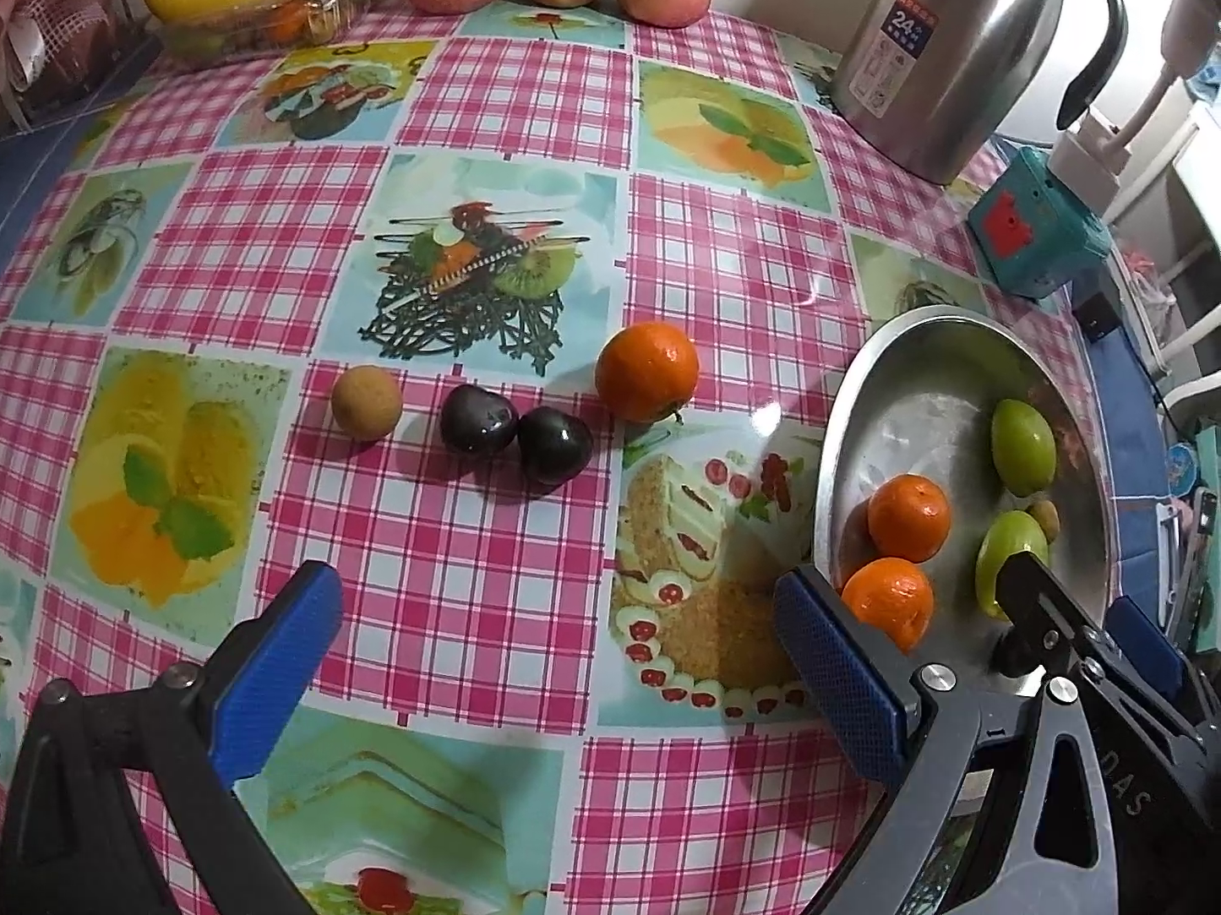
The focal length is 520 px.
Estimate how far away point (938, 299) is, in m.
0.237
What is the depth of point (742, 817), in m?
0.141
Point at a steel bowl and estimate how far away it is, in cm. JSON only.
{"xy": [918, 394], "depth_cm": 20.9}
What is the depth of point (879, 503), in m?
0.174
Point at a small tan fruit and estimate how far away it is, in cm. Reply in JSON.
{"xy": [364, 399], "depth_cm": 16.7}
